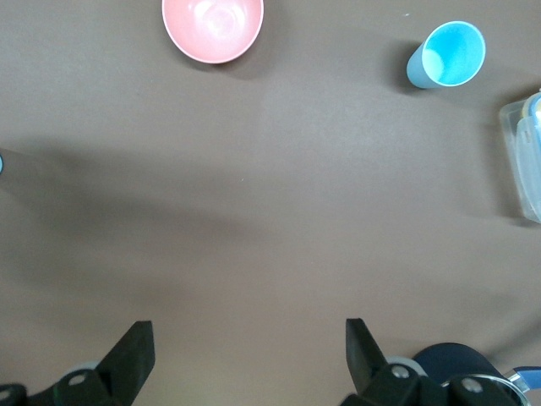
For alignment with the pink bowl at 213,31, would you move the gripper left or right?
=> I'd say left.
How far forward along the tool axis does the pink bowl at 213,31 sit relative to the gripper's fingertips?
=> The pink bowl at 213,31: 13.5 in.
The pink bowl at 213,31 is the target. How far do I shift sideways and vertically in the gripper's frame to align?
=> Move 2.8 in left and 10.7 in up.
